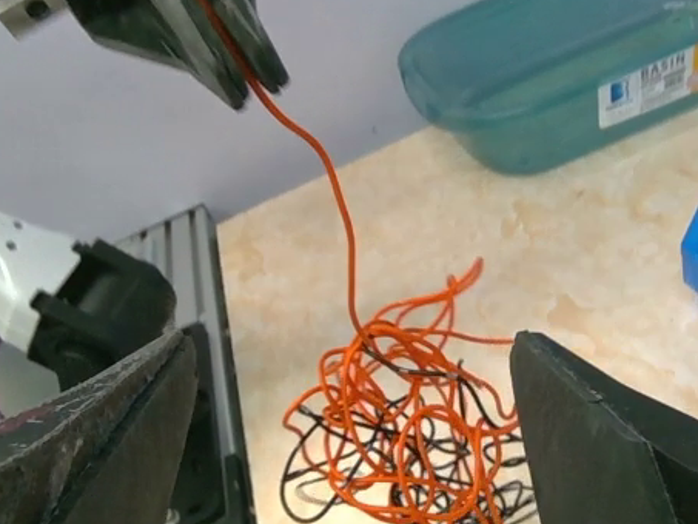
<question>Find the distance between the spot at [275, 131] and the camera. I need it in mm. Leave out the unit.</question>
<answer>735</answer>
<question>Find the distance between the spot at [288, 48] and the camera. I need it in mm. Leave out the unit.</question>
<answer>690</answer>
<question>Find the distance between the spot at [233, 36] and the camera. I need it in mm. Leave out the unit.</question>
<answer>134</answer>
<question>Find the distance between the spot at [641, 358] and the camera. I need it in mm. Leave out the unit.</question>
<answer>408</answer>
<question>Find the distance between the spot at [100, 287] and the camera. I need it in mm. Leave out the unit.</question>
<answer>427</answer>
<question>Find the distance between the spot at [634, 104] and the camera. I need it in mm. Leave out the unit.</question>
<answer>541</answer>
